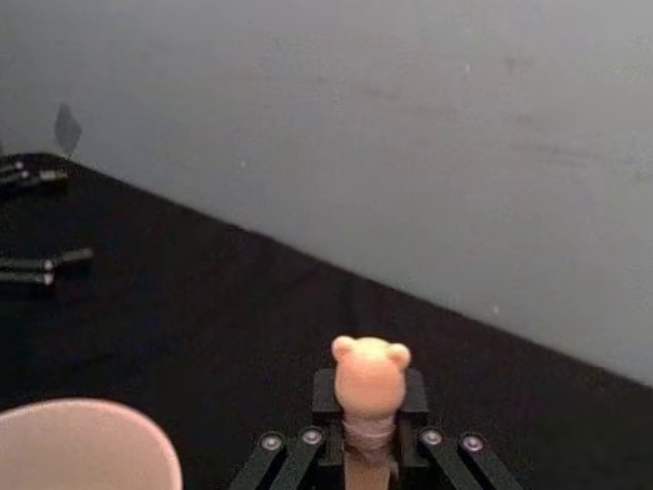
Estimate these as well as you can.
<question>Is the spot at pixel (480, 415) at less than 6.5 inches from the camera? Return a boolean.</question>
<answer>False</answer>
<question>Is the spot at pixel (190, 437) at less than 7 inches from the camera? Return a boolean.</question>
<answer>False</answer>
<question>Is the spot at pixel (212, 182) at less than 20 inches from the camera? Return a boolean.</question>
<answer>False</answer>
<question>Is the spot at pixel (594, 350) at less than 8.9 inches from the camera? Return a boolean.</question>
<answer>False</answer>
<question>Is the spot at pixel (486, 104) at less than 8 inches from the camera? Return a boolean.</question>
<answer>False</answer>
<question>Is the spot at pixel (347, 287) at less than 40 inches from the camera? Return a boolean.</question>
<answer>True</answer>
